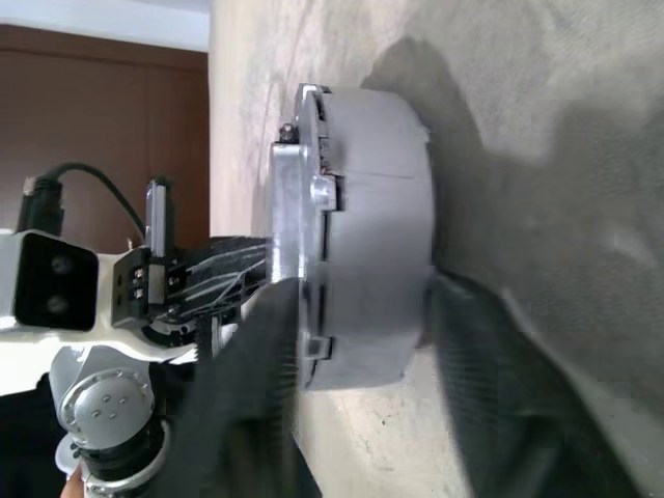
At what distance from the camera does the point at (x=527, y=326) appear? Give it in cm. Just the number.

8.2

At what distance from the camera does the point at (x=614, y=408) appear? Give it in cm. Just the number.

7.2

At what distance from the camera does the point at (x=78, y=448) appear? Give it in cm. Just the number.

30.6

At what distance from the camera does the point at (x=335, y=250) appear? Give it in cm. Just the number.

9.3

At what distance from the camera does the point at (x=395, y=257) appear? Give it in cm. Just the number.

9.4

